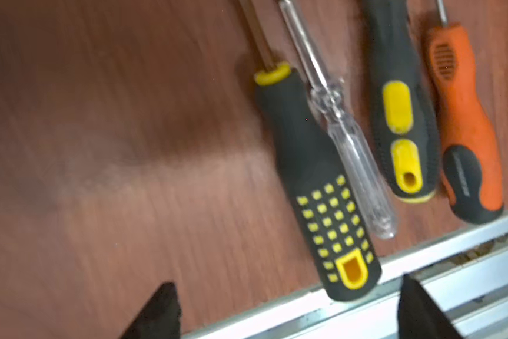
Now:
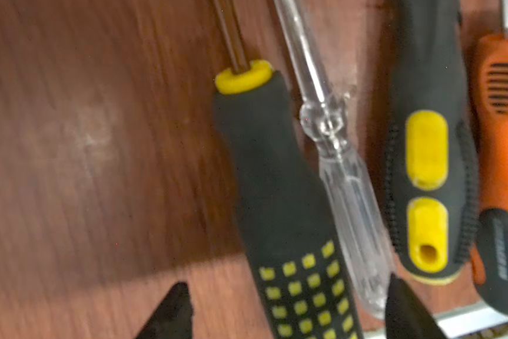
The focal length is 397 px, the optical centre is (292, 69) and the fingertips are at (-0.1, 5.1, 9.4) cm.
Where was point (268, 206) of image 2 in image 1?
[298, 155]
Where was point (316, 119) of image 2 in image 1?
[322, 98]
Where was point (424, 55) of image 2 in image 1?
[388, 45]
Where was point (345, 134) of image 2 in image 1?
[343, 106]
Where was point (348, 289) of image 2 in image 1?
[358, 210]
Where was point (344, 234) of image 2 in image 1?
[351, 176]
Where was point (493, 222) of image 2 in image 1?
[453, 155]
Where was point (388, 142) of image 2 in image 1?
[372, 108]
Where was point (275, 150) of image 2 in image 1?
[297, 119]
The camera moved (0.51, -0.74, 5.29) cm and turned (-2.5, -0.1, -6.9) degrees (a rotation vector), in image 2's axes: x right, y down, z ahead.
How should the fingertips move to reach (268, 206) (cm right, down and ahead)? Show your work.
Match in image 1: (298, 155)
Lens distortion: small
With the camera's turn undone = (298, 155) rotated by (2.5, 0.1, 6.9) degrees = (289, 137)
Shift in y = 137 − 206 = -69 px
Pixels from centre = 137 − 69 = 68 px
Depth = (focal length × move down − pixels from centre × move ahead) / shift = (397 × (-0.74) − 68 × 5.29) / (-69) = (-293.78 − 359.72) / (-69) = -653.5 / (-69) = 9.5 cm
Right of the camera ≈ -0.6 cm
Down from the camera ≈ 3.0 cm
From the fingertips = (right, down, depth) − fingertips = (-0.6, 3.0, 9.5) − (-0.1, 5.1, 9.4) = (-0.5, -2.1, 0.1) cm
Between the fingers? maybe
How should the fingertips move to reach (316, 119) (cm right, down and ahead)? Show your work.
Match in image 1: (322, 98)
Lens distortion: small
With the camera's turn undone = (322, 98) rotated by (2.5, 0.1, 6.9) degrees = (320, 84)
Shift in y = 84 − 119 = -35 px
Pixels from centre = 84 − 69 = 15 px
Depth = (focal length × move down − pixels from centre × move ahead) / shift = (397 × (-0.74) − 15 × 5.29) / (-35) = (-293.78 − 79.35) / (-35) = -373.13 / (-35) = 10.7 cm
Right of the camera = (x − centre x) × depth / focal length = (316 − 292) × 10.7 / 397 = 0.6 cm
Down from the camera = (y − centre y) × depth / focal length = (119 − 69) × 10.7 / 397 = 1.3 cm
From the fingertips = (right, down, depth) − fingertips = (0.6, 1.3, 10.7) − (-0.1, 5.1, 9.4) = (0.7, -3.8, 1.3) cm
Between the fingers? no
